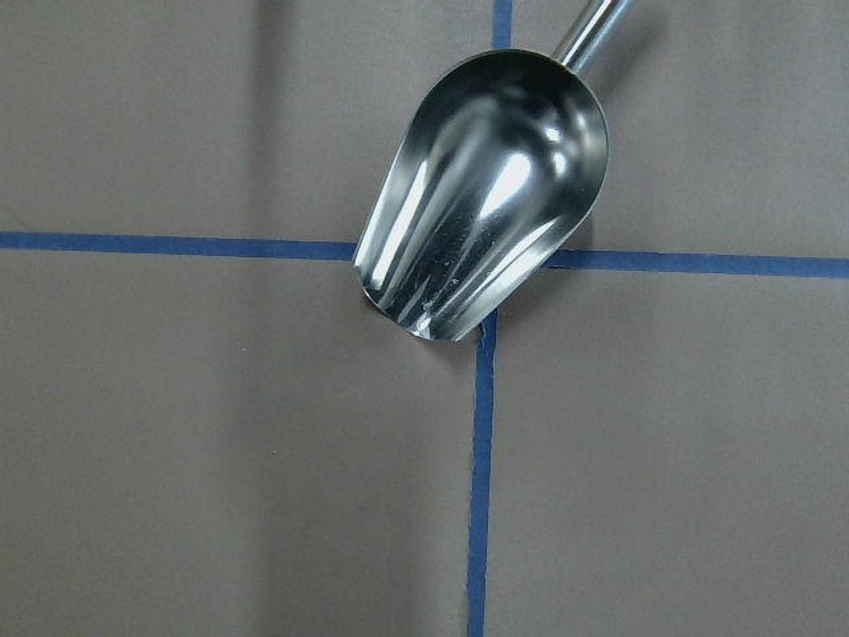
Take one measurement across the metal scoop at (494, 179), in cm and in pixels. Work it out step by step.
Actual span: about 15.8 cm
Endpoints: (420, 338), (556, 48)
Span in pixels = sqrt((556 - 420)^2 + (338 - 48)^2) = 320 px
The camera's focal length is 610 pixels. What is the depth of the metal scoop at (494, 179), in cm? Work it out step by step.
Distance from the camera = focal length * actual span / span in pixels = 610 * 15.8 / 320 = 30.1 cm
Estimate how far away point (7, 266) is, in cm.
35.4
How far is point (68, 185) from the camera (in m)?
0.353
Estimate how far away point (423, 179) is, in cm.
31.1
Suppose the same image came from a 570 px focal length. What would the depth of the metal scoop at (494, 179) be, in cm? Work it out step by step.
Distance from the camera = focal length * actual span / span in pixels = 570 * 15.8 / 320 = 28.1 cm
